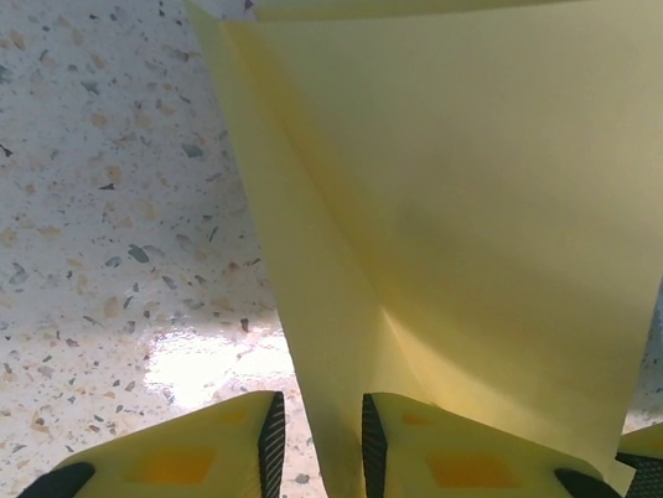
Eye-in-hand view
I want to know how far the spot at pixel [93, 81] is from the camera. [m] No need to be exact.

Roughly 0.10 meters from the viewpoint.

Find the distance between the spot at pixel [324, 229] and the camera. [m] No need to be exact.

Close to 0.10 meters.

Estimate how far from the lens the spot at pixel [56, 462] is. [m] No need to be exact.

0.12 meters, roughly.

